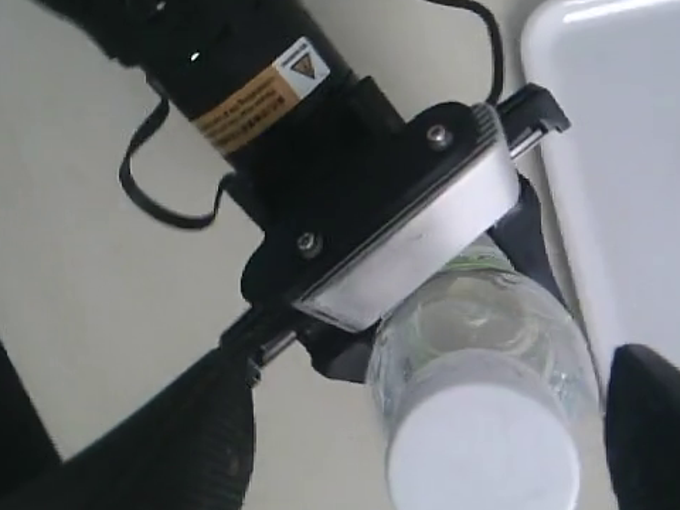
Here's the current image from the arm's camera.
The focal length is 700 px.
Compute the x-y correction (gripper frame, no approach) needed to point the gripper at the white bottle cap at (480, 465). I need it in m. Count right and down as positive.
(0.010, 0.024)

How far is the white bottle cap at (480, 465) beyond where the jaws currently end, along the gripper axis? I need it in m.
0.012

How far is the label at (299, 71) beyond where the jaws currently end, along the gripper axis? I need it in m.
0.129

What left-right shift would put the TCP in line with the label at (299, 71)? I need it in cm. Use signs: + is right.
-4.1

